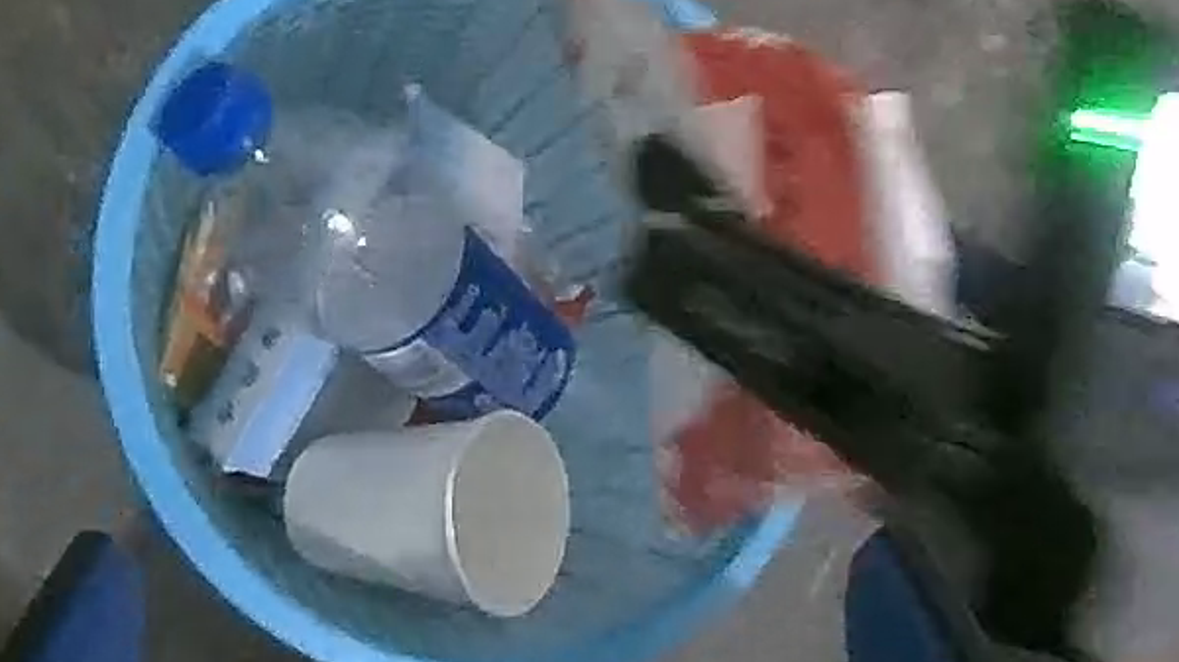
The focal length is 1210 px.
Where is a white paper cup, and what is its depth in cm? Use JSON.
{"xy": [443, 507], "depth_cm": 39.8}
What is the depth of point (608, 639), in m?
0.374
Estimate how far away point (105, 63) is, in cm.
55.7
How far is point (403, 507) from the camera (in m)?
0.409
